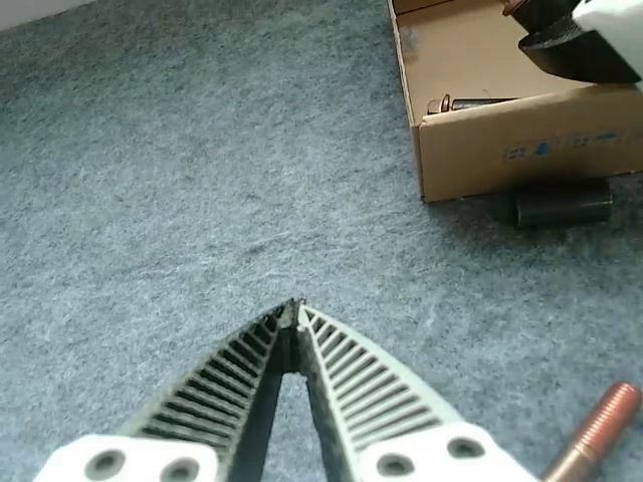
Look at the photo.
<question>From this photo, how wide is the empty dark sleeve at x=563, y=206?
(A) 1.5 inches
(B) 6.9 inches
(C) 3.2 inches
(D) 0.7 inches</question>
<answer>D</answer>
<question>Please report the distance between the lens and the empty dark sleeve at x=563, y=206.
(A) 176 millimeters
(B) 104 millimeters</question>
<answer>A</answer>
